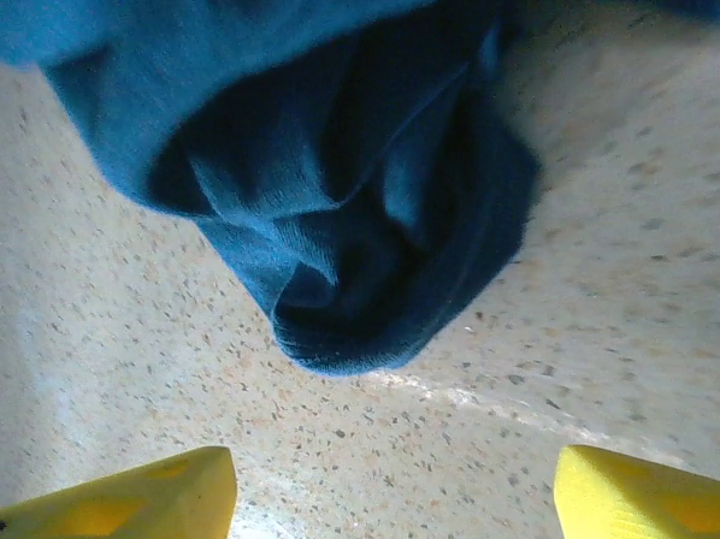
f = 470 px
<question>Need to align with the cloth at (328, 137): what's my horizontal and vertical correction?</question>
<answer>Left: 1.2 cm, up: 6.1 cm.</answer>
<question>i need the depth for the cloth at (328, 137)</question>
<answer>8.0 cm.</answer>
